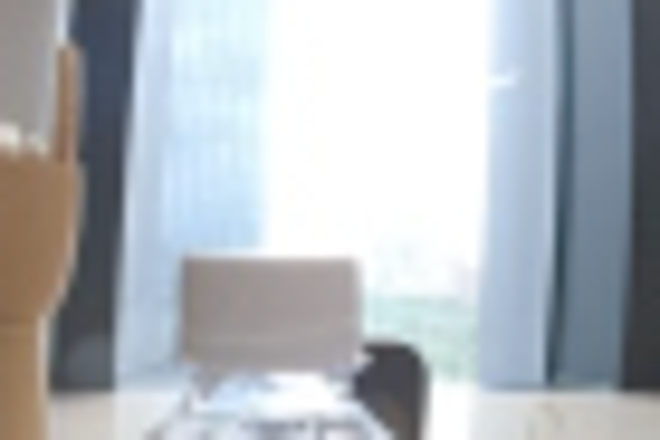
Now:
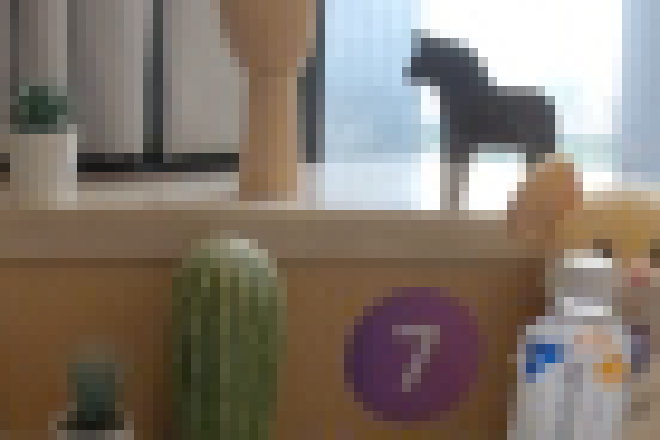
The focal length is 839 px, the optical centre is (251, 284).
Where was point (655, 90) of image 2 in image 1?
[528, 285]
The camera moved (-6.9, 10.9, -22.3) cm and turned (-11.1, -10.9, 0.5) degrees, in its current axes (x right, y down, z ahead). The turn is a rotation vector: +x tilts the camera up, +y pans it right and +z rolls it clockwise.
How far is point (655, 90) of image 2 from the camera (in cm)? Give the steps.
Match in image 1: (528, 285)
Lens distortion: too large to triangulate
Depth by eye ≈ 129.9 cm
